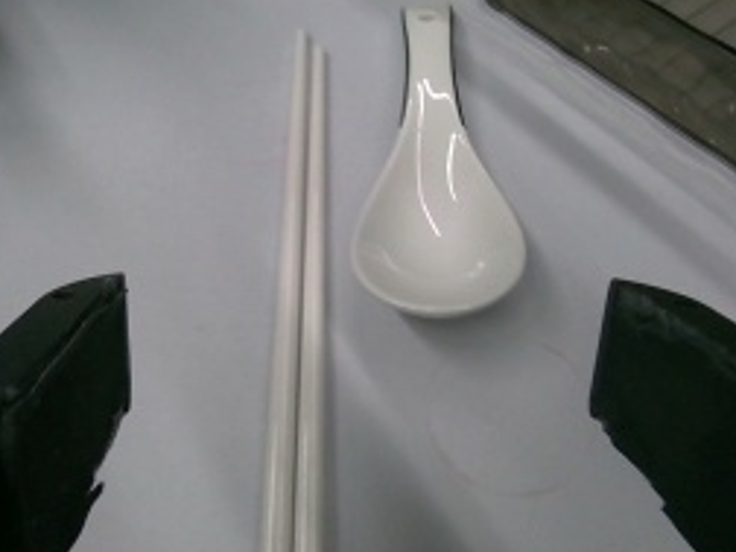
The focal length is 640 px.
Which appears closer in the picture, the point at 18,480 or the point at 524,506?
the point at 18,480

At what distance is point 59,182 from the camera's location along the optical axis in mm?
203

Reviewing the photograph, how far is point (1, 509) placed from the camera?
6.2cm

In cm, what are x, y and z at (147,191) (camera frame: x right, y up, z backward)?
(-7.1, 2.7, -19.8)

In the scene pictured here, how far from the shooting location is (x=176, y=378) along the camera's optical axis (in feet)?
0.542

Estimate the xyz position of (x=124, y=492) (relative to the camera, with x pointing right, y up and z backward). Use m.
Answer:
(-0.060, -0.053, -0.151)

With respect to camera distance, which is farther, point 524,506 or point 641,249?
point 641,249

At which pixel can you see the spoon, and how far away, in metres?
(439,214), 0.181 metres

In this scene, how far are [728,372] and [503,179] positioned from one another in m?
0.122

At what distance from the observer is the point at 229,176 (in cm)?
19.8

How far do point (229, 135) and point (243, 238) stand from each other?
0.042m

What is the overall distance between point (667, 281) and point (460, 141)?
0.066 metres

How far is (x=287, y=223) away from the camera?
7.36 inches

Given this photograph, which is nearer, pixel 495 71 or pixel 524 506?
pixel 524 506

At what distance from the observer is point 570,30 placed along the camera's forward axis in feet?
0.664

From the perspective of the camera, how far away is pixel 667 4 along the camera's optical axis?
0.219 metres

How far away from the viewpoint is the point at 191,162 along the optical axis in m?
0.202

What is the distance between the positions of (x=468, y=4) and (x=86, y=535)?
0.207 m
